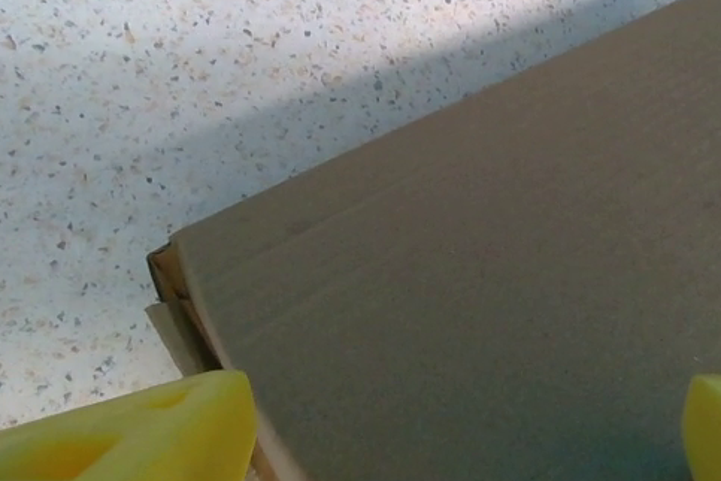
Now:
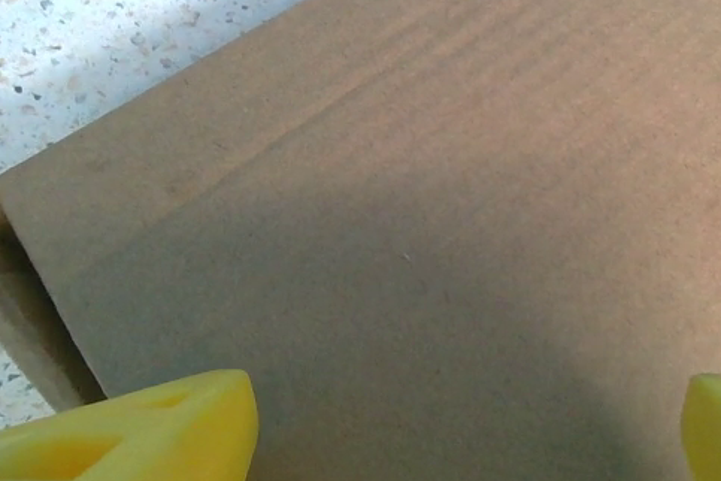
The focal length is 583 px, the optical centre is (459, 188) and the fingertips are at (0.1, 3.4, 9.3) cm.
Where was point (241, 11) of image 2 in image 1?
[318, 129]
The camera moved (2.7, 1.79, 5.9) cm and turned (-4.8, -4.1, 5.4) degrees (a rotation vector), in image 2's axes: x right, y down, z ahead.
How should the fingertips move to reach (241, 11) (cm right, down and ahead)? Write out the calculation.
Same point in image 1: (318, 129)
Lens distortion: small
Corrected for the turn = (318, 129) rotated by (4.8, 4.1, -5.4) degrees = (353, 92)
Shift in x = 353 - 241 = 112 px
Pixels from centre = 353 - 459 = -106 px
Depth = (focal length · move right - pixels from centre · move ahead) / shift = (583 · 2.7 - (-106) · 5.9) / 112 = (1574.1 - (-625.4)) / 112 = 2199.5 / 112 = 19.6 cm
Right of the camera = (x - centre x) · depth / focal length = (241 - 459) · 19.6 / 583 = -7.3 cm
Down from the camera = (y - centre y) · depth / focal length = (11 - 188) · 19.6 / 583 = -6.0 cm
From the fingertips = (right, down, depth) - fingertips = (-7.3, -6.0, 19.6) - (0.1, 3.4, 9.3) = (-7.4, -9.4, 10.3) cm
If I closed now, would that point be between the fingertips? no
